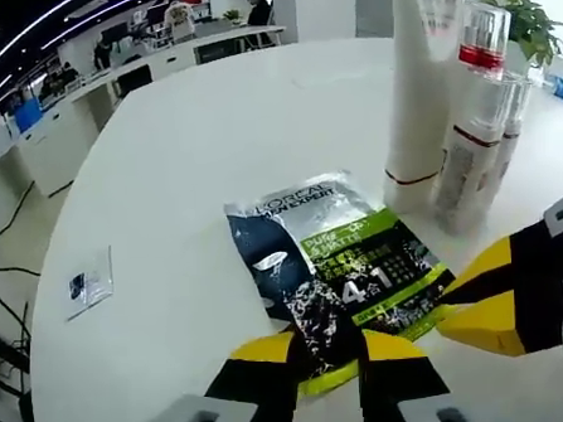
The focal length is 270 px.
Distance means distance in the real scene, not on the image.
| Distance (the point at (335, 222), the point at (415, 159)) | 7.4 cm |
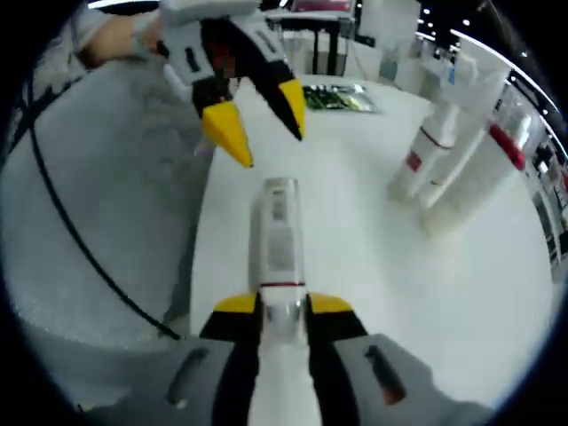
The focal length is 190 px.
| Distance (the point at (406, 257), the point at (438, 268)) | 4.4 cm |
